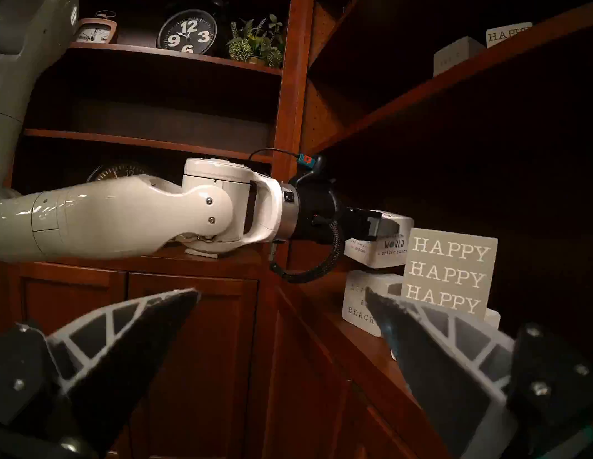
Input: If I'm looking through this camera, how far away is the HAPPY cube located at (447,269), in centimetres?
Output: 23.9
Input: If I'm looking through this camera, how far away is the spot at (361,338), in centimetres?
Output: 34.7
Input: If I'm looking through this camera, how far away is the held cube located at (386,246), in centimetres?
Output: 39.7
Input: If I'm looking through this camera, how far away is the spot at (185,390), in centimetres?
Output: 71.7
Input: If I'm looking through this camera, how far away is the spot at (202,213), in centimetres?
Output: 26.8
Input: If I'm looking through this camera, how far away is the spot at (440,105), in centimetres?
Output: 27.6
